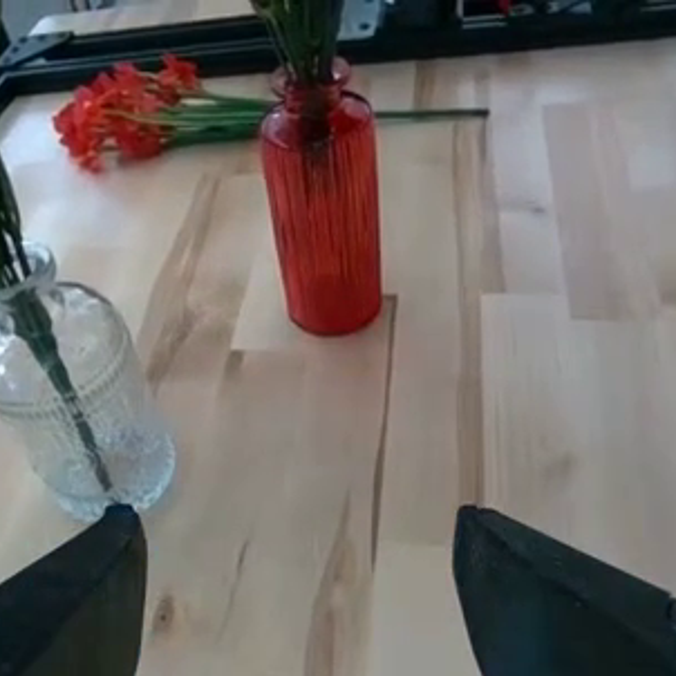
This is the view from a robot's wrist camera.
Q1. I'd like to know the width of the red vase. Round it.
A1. about 5 centimeters

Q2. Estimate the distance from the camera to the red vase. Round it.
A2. about 31 centimeters

